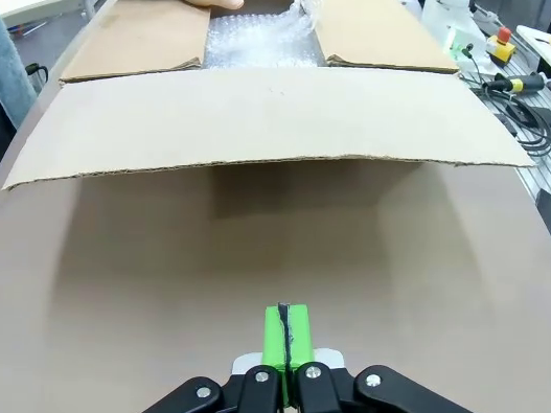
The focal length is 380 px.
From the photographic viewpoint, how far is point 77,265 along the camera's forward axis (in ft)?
0.93

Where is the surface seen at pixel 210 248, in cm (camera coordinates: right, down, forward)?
(-5.2, 3.4, 30.1)

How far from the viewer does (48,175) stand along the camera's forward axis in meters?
0.18

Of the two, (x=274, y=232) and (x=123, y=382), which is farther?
(x=274, y=232)

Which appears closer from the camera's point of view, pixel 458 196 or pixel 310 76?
pixel 310 76

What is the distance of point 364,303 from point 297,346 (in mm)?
168

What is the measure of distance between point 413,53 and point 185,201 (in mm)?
251

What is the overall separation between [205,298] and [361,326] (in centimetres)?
11.7

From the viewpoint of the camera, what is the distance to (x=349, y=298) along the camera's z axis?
27.7 centimetres

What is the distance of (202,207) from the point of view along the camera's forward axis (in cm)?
32.8

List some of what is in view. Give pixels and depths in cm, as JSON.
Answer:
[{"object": "parcel", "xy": [265, 41], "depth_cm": 37.7}]

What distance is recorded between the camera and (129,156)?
0.20 m

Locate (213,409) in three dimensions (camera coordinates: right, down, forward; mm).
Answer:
(-17, 56, 93)

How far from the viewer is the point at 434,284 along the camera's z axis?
28.5cm

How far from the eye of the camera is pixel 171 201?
1.087 ft

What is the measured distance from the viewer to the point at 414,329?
26.1cm

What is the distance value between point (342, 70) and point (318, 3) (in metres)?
0.17
